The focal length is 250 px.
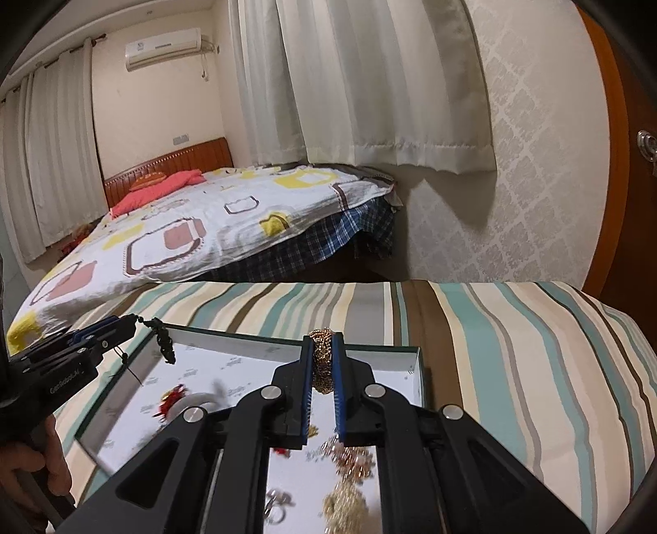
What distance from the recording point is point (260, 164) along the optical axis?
4.738 feet

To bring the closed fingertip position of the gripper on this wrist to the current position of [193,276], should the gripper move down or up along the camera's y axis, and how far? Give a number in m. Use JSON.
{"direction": "up", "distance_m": 0.049}

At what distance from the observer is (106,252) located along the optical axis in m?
0.608

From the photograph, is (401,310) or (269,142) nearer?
(401,310)

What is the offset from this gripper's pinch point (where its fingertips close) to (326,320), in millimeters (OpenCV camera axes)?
(5, 11, 177)

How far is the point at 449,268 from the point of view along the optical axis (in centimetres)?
81.2

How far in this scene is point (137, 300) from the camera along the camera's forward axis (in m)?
0.438

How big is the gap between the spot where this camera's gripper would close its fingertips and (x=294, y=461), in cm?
12.1

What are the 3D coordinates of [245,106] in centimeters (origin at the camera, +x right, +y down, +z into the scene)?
(-49.6, -115.2, 131.1)

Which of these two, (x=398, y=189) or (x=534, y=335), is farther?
(x=398, y=189)

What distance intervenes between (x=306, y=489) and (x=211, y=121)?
2.984m

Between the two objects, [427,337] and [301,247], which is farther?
[301,247]

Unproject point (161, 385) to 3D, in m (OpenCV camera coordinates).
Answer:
(-0.194, 0.126, 0.243)

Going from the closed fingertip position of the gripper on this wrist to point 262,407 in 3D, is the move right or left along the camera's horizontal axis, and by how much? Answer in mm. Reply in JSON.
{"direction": "left", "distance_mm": 19}

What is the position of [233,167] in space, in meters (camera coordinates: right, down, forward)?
(-0.943, -1.234, 2.410)

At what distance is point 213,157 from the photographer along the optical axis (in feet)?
7.386

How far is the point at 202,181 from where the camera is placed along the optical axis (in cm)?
184.0

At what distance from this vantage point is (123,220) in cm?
121.4

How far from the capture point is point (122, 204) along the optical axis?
5.236ft

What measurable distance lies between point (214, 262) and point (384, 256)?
67.3 centimetres

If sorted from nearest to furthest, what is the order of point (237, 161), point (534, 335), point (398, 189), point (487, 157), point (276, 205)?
1. point (534, 335)
2. point (487, 157)
3. point (276, 205)
4. point (398, 189)
5. point (237, 161)

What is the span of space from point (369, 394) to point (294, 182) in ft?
3.017

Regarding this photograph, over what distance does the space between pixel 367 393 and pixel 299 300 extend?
28.9 cm

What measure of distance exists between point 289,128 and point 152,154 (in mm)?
1849

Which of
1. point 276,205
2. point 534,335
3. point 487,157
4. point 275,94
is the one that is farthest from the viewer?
point 275,94

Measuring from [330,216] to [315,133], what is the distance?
1.649ft

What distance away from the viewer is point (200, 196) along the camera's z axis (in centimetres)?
108.5
